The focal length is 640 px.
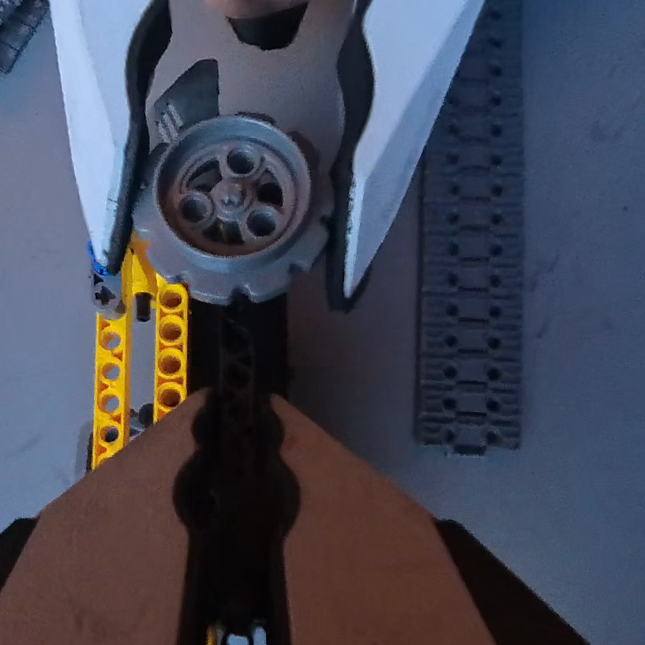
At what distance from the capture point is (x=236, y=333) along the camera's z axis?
14.3 cm

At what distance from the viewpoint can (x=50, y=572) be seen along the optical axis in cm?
7.6

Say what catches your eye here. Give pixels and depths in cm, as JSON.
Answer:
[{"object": "flat grey track strip", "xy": [471, 234], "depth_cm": 27.2}, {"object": "wheel", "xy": [234, 210], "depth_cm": 13.0}]

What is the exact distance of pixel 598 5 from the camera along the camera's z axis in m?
0.312

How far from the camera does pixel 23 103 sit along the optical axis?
11.02 inches

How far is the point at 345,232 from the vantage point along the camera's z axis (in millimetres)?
136

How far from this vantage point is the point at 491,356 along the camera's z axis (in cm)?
25.6

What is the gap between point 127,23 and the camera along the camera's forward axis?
5.09 inches
